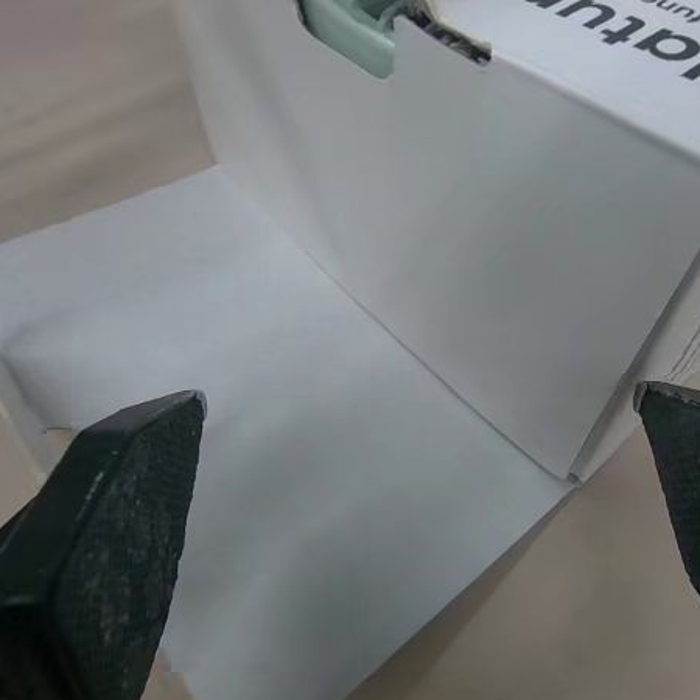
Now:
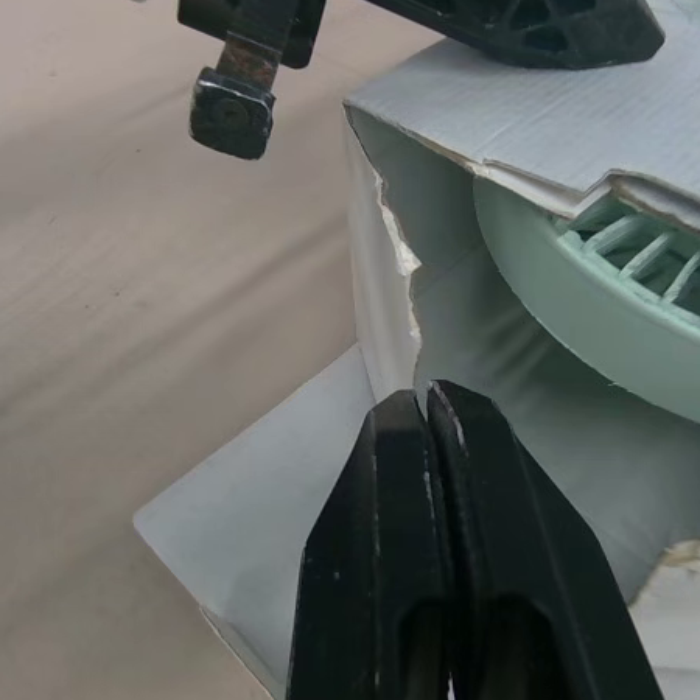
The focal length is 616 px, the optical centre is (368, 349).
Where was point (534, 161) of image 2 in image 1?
out of view
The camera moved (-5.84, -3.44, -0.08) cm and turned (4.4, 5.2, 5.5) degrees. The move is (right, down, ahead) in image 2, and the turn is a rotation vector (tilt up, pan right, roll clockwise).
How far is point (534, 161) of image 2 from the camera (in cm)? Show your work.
In image 1: out of view, so can't triangulate
Estimated depth ≈ 11.4 cm
